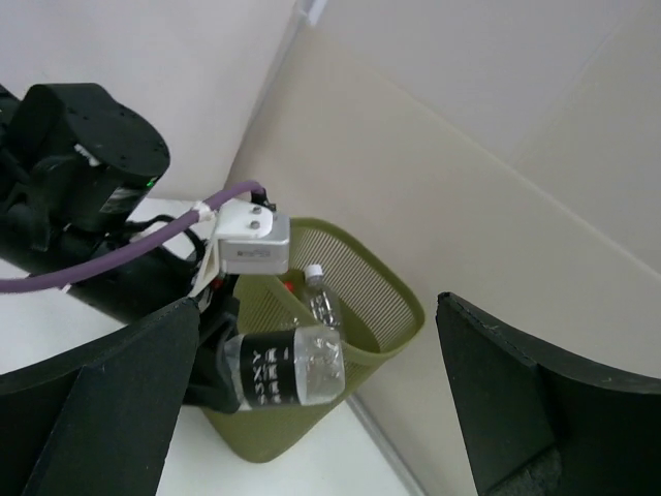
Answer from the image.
which way to slide the black label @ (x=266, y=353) so it lines up with the gripper, left or right in the photo?
Right
Which lateral direction decreases the gripper's distance from the bottle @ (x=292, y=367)?
Left
Does a forward translation of 70 millimetres carry the gripper's fingertips past the point level with the bottle? Answer yes or no.
Yes
Is 30 millimetres of forward travel too little to carry the fingertips to the point where they line up with the black label? Answer yes or no.
Yes
